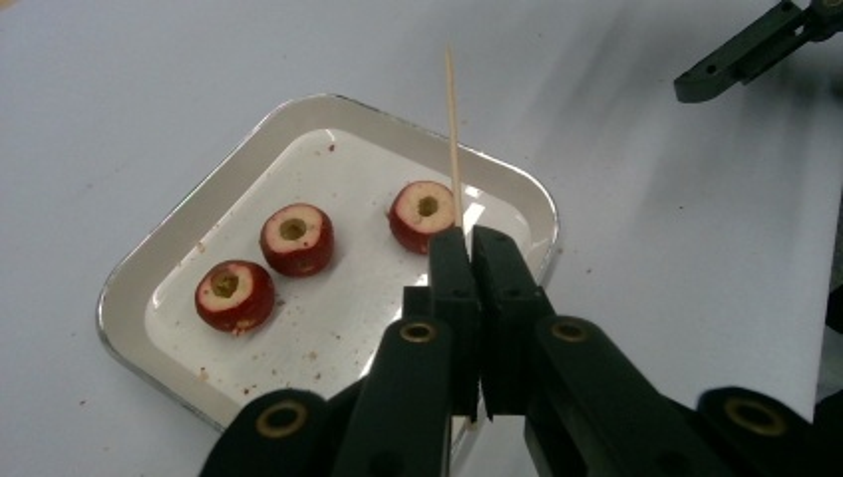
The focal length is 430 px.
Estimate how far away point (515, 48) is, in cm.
26.7
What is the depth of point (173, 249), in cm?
18.8
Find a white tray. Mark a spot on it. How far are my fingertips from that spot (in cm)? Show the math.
Where the fingertips would meet: at (461, 263), depth ≈ 11.2 cm
White tray: at (329, 154), depth ≈ 22.1 cm
Ahead = object depth − fingertip depth = 22.1 − 11.2 = 10.9 cm
Right of the fingertips ≈ -5.7 cm
Down from the fingertips ≈ -5.0 cm
Straight-line distance = √(ahead² + right² + down²) = √(10.9² + (-5.7)² + (-5.0)²) = 13.3 cm
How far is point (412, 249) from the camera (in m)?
0.18
